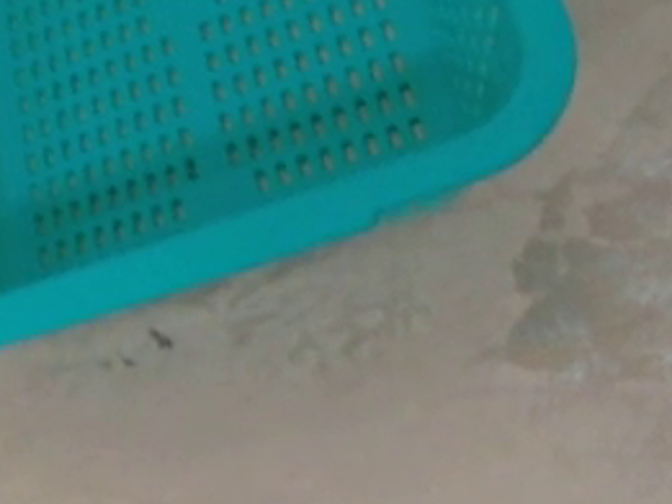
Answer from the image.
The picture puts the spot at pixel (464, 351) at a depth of 367 mm.
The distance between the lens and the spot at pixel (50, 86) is 444 mm.
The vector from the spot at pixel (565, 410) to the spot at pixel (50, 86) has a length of 257 mm.
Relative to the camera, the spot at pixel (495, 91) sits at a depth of 321 mm.
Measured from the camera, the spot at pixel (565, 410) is 353 mm away.
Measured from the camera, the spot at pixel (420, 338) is 372 mm away.
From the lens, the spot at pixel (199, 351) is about 391 mm away.
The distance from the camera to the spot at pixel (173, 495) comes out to 375 mm.
